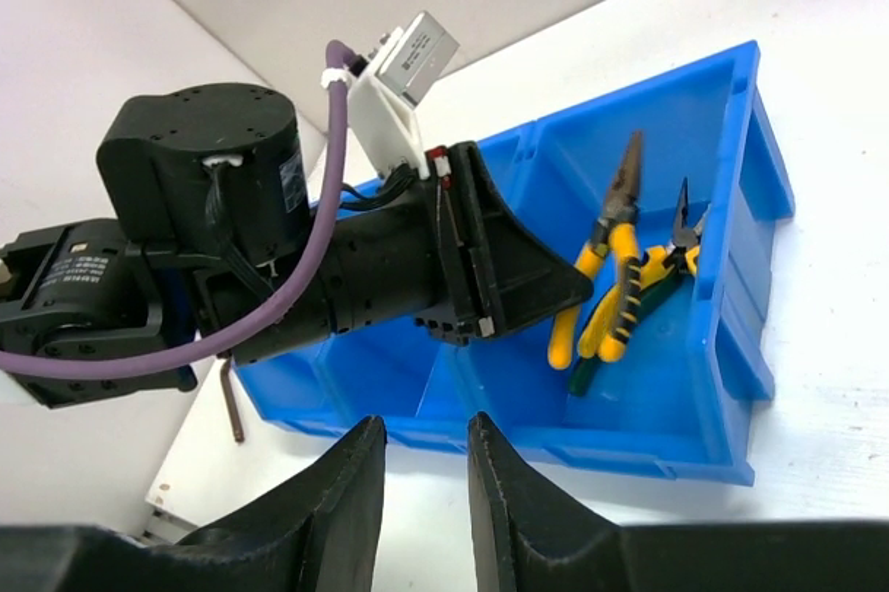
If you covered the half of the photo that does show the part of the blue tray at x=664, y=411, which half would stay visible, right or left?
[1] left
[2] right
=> 1
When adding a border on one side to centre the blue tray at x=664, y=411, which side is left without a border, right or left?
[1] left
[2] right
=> 1
